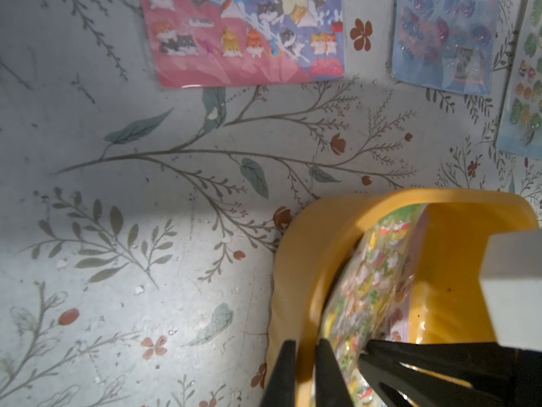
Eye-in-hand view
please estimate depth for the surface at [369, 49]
Depth: 152 mm.
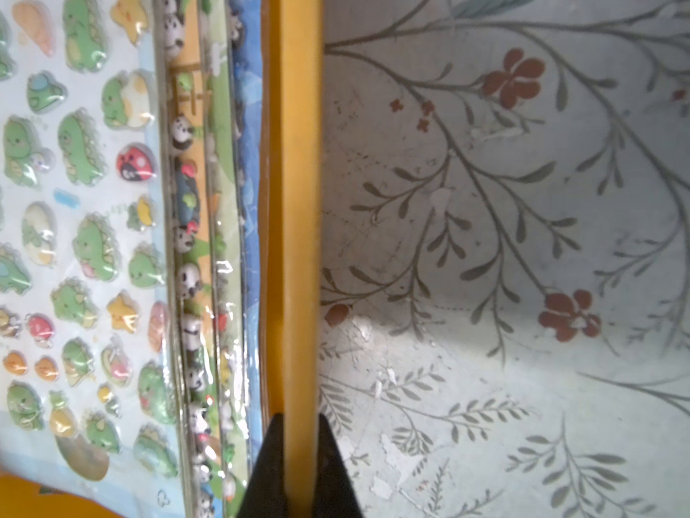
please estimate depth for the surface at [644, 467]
Depth: 136 mm.
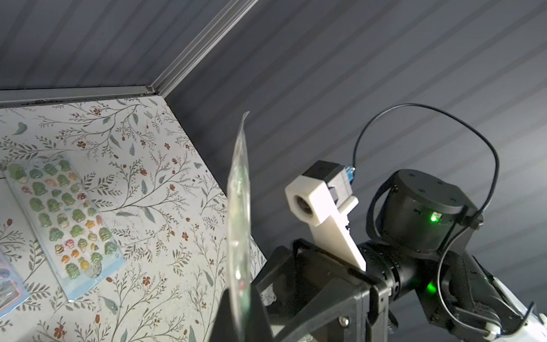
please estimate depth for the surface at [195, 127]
Depth: 784 mm.
